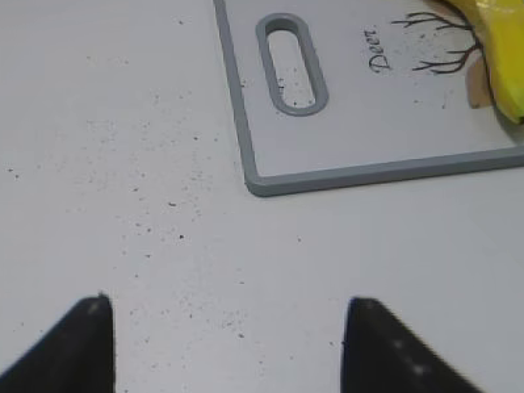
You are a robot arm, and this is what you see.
If this image were displayed mirrored, would the part of the grey-rimmed white cutting board near 394,117 show up on the right or left half?
=> Left.
If the camera panned right, would the grey-rimmed white cutting board near 394,117's distance from the centre of the view grow?
=> No.
